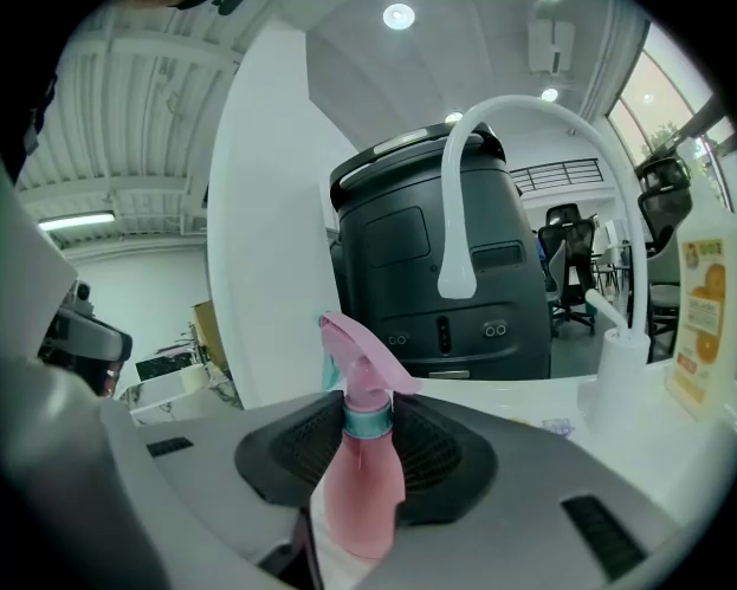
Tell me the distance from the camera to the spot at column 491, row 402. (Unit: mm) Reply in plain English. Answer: Roughly 202 mm from the viewpoint.
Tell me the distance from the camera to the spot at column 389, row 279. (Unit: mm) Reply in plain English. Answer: Roughly 444 mm from the viewpoint.
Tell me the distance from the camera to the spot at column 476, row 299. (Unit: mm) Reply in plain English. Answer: Roughly 361 mm from the viewpoint.
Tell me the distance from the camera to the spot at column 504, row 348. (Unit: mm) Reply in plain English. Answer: Roughly 342 mm from the viewpoint.
